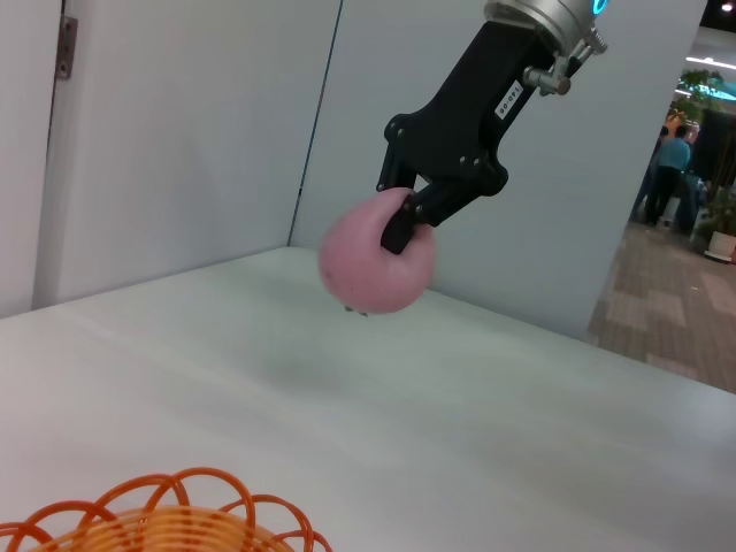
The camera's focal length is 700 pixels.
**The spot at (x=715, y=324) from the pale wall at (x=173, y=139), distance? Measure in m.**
3.160 meters

